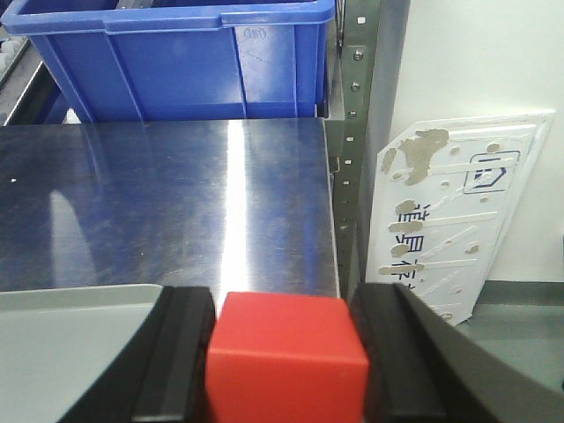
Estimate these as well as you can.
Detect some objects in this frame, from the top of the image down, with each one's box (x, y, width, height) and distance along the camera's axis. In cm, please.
1. blue plastic bin: [2, 0, 332, 122]; 50.7 cm
2. white panel: [391, 0, 173, 281]; 74.2 cm
3. white panel: [367, 112, 186, 212]; 90.9 cm
4. light gray tray: [0, 285, 161, 138]; 34.0 cm

